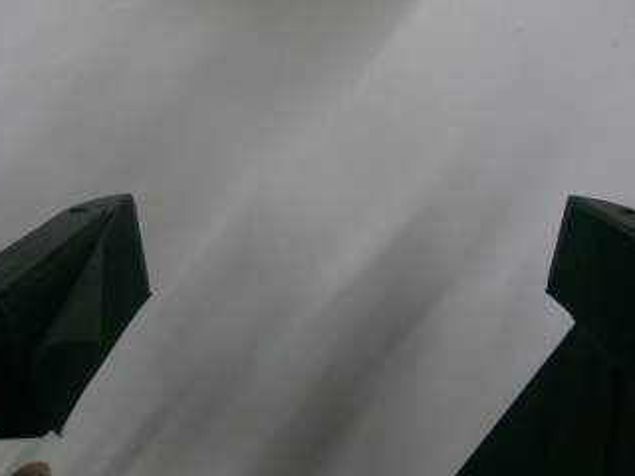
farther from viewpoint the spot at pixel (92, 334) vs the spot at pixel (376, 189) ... spot at pixel (376, 189)
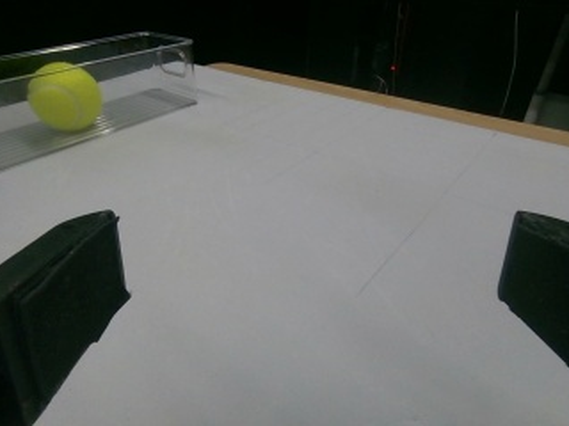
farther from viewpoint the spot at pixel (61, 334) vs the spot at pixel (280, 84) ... spot at pixel (280, 84)
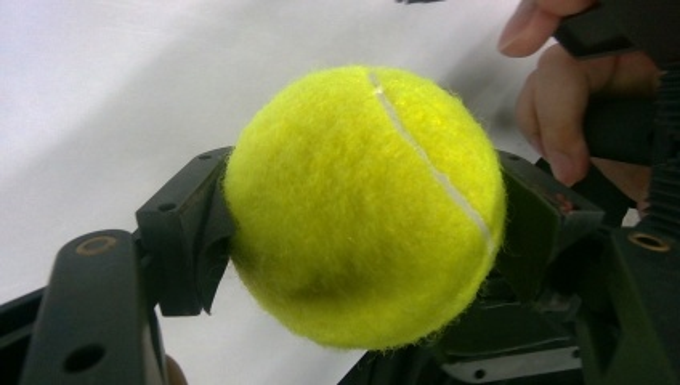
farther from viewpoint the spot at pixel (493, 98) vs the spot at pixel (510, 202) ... spot at pixel (493, 98)
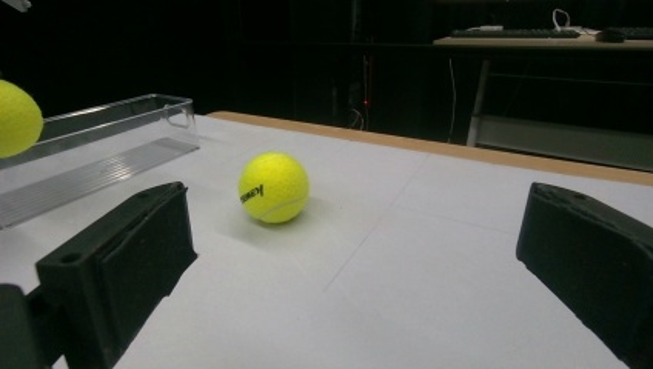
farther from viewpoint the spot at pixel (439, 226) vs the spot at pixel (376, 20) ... spot at pixel (376, 20)
